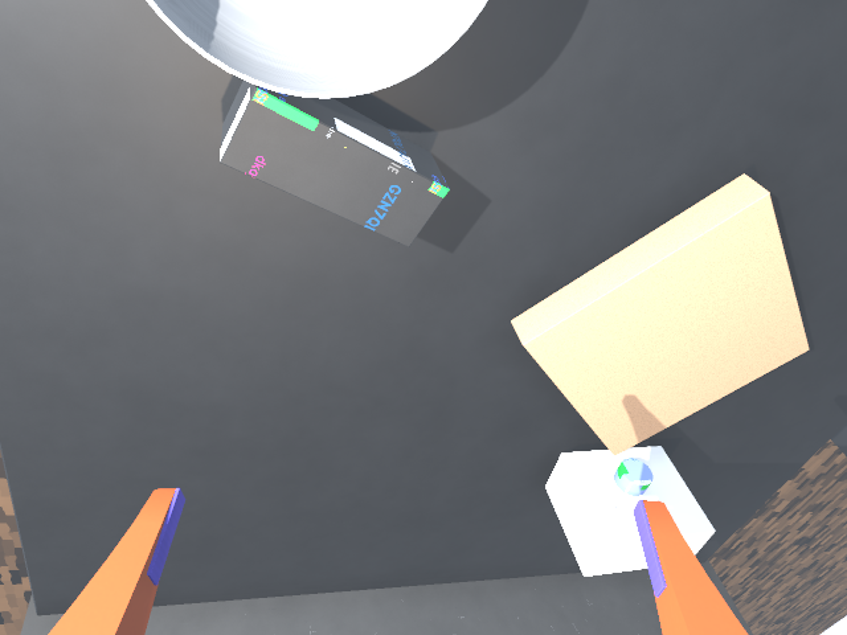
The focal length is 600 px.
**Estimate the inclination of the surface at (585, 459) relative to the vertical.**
0°

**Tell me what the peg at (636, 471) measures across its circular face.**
1.4 in

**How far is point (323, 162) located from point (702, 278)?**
13.1 in

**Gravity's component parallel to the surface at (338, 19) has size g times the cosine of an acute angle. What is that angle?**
40°

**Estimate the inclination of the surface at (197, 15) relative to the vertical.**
16°

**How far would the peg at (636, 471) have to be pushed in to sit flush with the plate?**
0.8 in

